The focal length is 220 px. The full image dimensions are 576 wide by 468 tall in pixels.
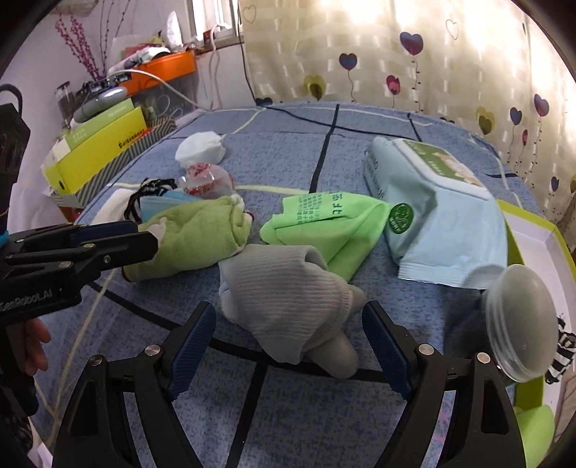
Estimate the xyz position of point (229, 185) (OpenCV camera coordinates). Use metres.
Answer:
(-0.049, -0.051, 0.180)

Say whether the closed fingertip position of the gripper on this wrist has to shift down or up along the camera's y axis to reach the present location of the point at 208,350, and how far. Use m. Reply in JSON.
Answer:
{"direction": "down", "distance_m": 0.030}

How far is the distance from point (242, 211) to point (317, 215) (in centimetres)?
5.8

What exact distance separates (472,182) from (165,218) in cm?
22.9

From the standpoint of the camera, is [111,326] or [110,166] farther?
[110,166]

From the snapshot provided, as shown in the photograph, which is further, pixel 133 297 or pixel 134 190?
pixel 134 190

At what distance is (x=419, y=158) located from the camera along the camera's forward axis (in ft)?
0.446

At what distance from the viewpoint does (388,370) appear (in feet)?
0.239

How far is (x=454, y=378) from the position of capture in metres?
0.050

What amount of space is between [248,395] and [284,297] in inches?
2.61

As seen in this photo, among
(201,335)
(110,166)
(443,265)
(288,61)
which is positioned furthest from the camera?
(288,61)

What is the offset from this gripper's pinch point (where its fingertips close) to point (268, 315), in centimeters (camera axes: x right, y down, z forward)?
(-1.0, -0.3, -2.9)

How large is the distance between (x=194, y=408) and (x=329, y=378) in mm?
83

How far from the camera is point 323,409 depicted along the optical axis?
9.6 cm

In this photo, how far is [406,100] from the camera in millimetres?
396

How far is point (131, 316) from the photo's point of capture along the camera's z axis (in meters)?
0.139

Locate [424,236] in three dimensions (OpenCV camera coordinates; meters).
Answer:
(0.081, -0.005, 0.113)

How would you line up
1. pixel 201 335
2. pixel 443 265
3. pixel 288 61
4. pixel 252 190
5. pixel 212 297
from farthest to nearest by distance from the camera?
1. pixel 288 61
2. pixel 252 190
3. pixel 212 297
4. pixel 443 265
5. pixel 201 335

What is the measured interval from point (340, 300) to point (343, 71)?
1.707 ft

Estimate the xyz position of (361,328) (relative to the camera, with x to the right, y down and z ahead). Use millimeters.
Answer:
(46, 52, 125)

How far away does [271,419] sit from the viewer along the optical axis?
94 millimetres

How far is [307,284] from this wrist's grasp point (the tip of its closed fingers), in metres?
0.039

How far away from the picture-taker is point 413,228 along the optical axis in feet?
0.437

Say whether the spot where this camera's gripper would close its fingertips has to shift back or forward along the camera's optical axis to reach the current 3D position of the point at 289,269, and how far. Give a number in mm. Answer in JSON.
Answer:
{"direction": "back", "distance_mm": 29}

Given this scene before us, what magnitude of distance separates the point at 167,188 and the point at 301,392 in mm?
241

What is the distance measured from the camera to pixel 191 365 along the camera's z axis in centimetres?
7.4

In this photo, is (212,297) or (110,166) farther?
(110,166)
